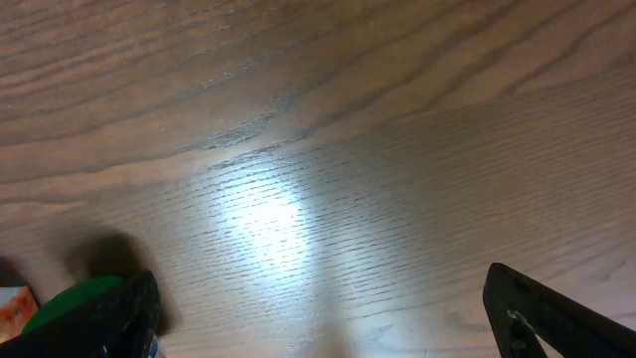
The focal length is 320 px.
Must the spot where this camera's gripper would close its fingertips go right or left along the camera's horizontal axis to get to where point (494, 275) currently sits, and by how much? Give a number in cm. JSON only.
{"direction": "right", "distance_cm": 4.9}

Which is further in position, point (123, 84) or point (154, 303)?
point (123, 84)

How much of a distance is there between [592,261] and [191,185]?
313 millimetres

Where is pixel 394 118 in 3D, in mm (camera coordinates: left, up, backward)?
(-49, 37, -201)

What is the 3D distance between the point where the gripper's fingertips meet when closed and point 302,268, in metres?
0.160

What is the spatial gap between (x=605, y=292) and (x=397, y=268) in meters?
0.183

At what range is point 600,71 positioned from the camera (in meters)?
0.191

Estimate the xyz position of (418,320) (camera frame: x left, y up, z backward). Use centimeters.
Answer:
(-9.0, -12.4, -27.9)

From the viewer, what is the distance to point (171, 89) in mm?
190

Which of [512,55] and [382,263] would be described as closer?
[512,55]

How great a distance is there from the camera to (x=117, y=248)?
0.784ft

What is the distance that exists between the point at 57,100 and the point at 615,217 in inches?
15.26

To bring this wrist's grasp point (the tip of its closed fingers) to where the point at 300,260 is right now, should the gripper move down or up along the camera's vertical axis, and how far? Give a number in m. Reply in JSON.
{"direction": "down", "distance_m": 0.028}

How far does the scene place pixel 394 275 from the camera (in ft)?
0.842

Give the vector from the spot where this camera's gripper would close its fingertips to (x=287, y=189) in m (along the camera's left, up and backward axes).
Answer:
(0.019, 0.027, -0.126)

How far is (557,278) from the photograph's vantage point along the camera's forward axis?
262mm

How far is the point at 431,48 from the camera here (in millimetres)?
184

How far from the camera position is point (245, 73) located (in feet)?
0.614

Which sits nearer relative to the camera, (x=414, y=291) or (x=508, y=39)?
(x=508, y=39)

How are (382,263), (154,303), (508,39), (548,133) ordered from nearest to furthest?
(154,303) → (508,39) → (548,133) → (382,263)

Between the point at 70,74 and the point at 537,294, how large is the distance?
23.9 centimetres

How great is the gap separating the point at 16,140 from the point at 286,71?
0.580 ft

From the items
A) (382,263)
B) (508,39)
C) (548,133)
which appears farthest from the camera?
(382,263)

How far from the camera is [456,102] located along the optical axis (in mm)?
197

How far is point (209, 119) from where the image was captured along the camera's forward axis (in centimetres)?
19.9

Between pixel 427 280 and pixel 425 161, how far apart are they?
10.6 centimetres

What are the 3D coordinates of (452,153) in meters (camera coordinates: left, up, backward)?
(-0.091, 0.016, -0.212)
